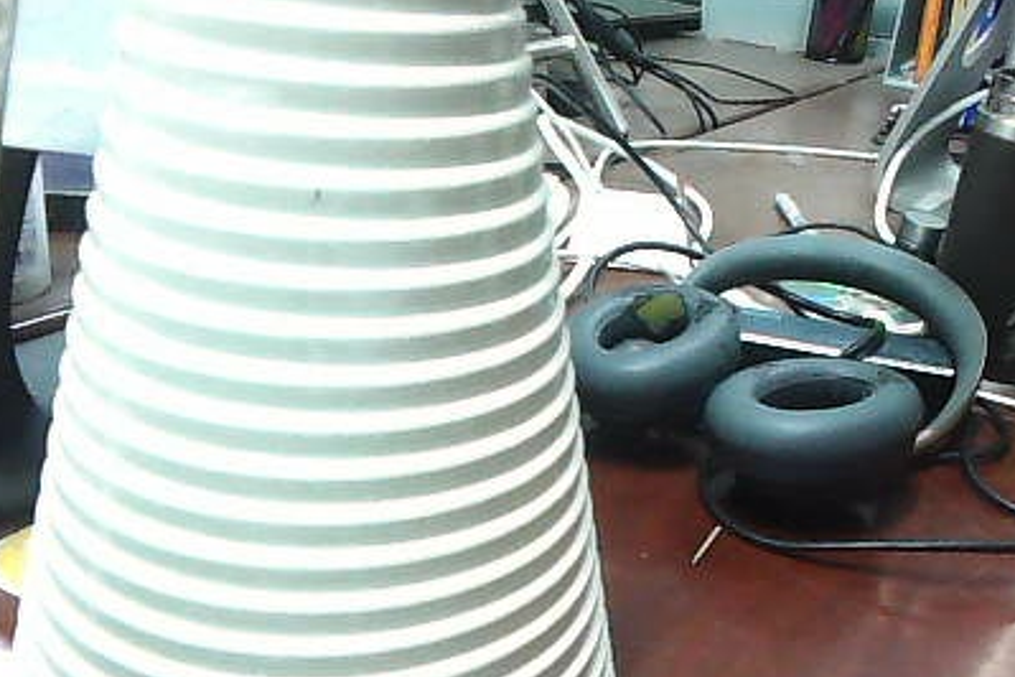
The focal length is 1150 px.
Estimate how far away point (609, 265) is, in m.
0.690
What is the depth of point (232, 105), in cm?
22.2
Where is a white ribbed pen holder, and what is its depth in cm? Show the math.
Pixel: (316, 581)
Edges: (69, 343), (577, 421)
Apparent size = sqrt((577 - 69)^2 + (421 - 343)^2) = 514 px
True size: about 11.8 cm
Depth = focal length * true size / apparent size = 1150 * 11.8 / 514 = 26.4 cm
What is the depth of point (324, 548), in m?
0.243
